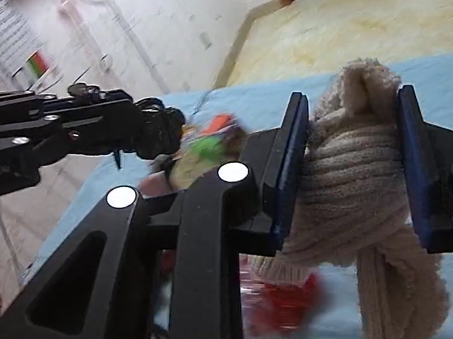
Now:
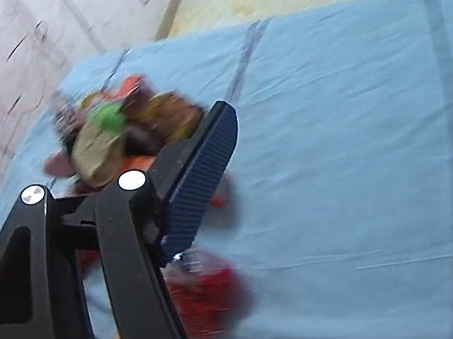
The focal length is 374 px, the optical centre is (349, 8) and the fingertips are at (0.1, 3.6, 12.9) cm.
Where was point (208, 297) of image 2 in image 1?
[298, 295]
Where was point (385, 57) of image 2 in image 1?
out of view
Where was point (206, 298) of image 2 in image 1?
[296, 296]
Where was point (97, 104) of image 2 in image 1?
[191, 136]
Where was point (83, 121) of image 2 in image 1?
[181, 150]
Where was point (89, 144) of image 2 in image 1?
[188, 170]
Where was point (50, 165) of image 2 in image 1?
[145, 186]
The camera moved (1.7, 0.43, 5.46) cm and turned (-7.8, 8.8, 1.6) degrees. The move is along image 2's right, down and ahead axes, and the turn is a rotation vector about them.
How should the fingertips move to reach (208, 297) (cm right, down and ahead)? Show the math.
In image 1: (298, 295)
Lens distortion: too large to triangulate
Depth ≈ 13.7 cm
Right of the camera ≈ -7.2 cm
Down from the camera ≈ 14.7 cm
Offset = (right, down, depth) - fingertips = (-7.2, 14.7, 13.7) - (0.1, 3.6, 12.9) = (-7.3, 11.1, 0.8) cm
Would closing now pinch that exact spot? no
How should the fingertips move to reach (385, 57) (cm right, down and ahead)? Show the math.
In image 1: out of view, so can't triangulate
Depth ≈ 27.8 cm
Right of the camera = (x - centre x) × depth / focal length = (385 - 349) × 27.8 / 374 = 2.7 cm
Down from the camera = (y - centre y) × depth / focal length = (57 - 8) × 27.8 / 374 = 3.6 cm
Offset = (right, down, depth) - fingertips = (2.7, 3.6, 27.8) - (0.1, 3.6, 12.9) = (2.6, 0.0, 14.9) cm
Would closing now pinch that exact spot? no
